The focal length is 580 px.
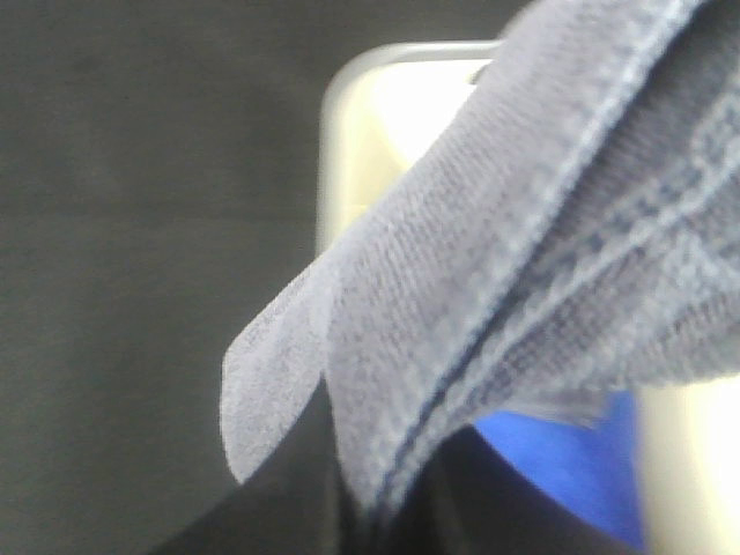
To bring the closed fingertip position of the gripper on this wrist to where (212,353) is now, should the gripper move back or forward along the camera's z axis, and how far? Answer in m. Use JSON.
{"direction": "forward", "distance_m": 0.359}

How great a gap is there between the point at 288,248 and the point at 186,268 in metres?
0.089

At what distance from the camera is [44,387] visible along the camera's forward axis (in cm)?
47.0

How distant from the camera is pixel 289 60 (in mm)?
573

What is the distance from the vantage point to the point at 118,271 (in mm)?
502

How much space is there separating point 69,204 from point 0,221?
2.38 inches

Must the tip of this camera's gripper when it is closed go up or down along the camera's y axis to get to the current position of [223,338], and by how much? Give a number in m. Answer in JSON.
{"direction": "down", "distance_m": 0.036}

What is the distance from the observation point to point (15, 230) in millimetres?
514

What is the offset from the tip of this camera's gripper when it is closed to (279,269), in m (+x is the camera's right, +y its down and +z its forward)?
(-0.079, -0.020, 0.382)

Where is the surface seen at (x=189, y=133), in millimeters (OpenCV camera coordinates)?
(-170, -117, 546)

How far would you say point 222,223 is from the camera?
51.6cm

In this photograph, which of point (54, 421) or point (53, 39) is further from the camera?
point (53, 39)

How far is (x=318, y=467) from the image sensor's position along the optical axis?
0.259 feet

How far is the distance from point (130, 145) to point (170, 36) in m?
0.124

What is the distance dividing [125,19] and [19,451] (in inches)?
16.27

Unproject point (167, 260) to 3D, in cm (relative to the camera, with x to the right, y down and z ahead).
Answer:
(-17.7, 0.3, 50.5)

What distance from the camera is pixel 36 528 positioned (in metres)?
0.437

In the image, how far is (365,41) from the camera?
1.906 ft

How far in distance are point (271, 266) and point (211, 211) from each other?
77 mm

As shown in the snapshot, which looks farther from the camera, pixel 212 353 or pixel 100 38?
pixel 100 38

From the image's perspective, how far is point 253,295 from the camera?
1.625 ft

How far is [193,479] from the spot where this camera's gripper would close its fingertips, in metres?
0.381

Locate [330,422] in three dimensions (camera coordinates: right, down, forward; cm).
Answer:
(-0.6, 2.6, 9.1)

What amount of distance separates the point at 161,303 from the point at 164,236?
6.1 cm

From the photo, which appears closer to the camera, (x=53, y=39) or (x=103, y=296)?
(x=103, y=296)
